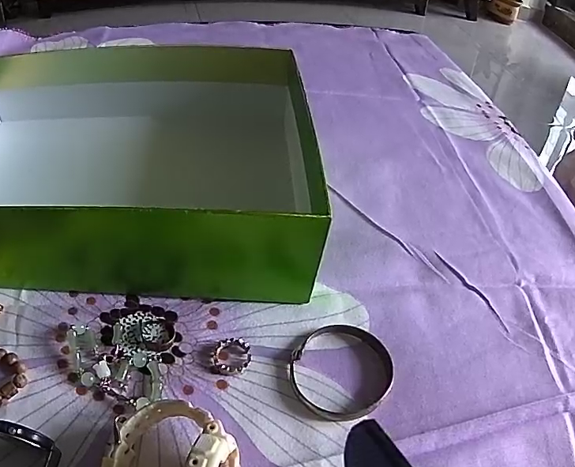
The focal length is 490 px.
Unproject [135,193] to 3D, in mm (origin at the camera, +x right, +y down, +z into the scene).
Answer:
(-111, -30, 347)

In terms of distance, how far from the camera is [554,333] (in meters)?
0.316

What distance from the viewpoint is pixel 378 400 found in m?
0.261

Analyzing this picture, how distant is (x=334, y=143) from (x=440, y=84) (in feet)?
0.714

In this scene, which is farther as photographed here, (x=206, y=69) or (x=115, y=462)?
(x=206, y=69)

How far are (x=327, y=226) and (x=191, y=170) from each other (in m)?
0.160

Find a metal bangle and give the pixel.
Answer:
[343, 380]

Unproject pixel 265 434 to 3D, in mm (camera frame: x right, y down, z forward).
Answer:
(-8, 103, 239)

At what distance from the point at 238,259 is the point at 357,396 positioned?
10.2cm

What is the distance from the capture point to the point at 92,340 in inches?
10.10

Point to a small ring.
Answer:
[231,356]

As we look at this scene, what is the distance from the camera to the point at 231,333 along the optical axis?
0.279 metres

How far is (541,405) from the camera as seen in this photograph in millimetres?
273

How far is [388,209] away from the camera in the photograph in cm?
37.6

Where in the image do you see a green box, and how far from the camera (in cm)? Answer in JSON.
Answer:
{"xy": [104, 250], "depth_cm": 25.3}

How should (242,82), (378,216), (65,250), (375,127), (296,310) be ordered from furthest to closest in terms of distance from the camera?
1. (375,127)
2. (242,82)
3. (378,216)
4. (296,310)
5. (65,250)

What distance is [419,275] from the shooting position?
0.333m

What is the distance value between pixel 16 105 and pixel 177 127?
155 millimetres

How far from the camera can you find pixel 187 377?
255mm

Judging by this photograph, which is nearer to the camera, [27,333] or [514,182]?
[27,333]
